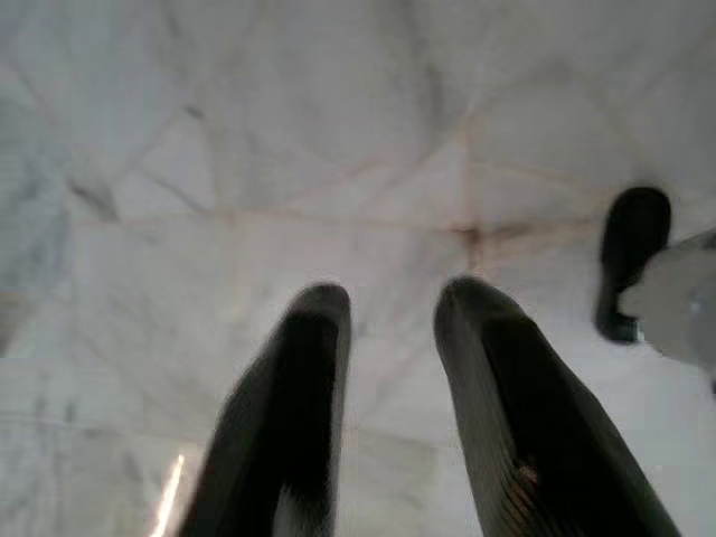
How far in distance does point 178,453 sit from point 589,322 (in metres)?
0.739

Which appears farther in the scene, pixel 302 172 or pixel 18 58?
pixel 18 58

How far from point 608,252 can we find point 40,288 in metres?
0.972

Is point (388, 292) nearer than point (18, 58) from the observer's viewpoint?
Yes

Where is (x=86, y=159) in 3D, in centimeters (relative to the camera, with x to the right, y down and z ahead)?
(-50.1, -19.5, 82.8)

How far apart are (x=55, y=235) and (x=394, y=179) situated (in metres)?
0.658

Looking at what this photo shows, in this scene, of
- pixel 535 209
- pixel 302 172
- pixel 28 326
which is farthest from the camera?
pixel 28 326

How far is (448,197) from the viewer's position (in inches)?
25.33

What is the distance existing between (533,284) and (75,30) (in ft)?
2.932

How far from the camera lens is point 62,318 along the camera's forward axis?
87.2cm

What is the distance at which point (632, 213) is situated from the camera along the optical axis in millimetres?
516

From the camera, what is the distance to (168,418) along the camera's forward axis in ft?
2.762

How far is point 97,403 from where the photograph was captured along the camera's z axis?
2.875 ft

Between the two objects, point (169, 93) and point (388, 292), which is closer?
point (388, 292)

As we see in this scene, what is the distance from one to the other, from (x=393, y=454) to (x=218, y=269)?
0.418 m

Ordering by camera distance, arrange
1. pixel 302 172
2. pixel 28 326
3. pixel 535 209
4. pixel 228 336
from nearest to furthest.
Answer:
pixel 535 209 → pixel 302 172 → pixel 228 336 → pixel 28 326

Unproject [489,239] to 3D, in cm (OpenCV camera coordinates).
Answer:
(17.8, -3.7, 63.7)

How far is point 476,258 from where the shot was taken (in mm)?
646

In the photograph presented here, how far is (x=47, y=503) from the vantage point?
3.086 ft

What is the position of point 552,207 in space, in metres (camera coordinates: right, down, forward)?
(0.255, -0.079, 0.611)

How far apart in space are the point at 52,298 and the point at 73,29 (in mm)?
496

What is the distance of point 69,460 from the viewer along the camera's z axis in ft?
2.988

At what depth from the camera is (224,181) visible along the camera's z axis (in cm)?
75.1
